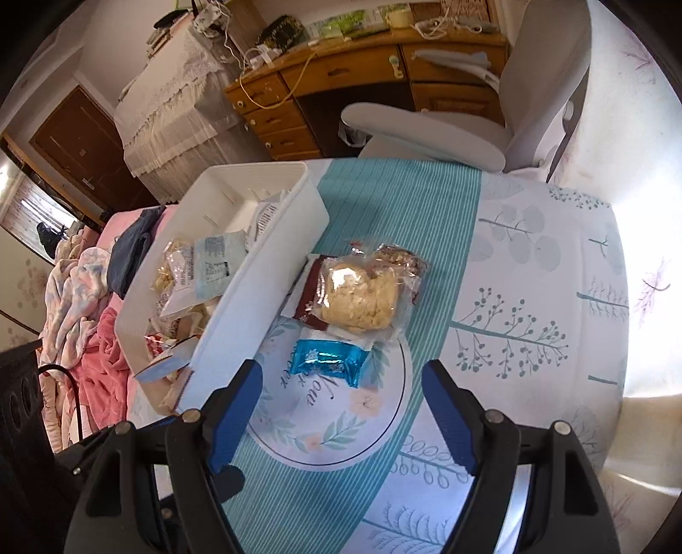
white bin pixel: (256, 273)
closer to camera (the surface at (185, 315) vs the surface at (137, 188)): The surface at (185, 315)
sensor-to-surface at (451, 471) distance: 17cm
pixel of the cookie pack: (362, 294)
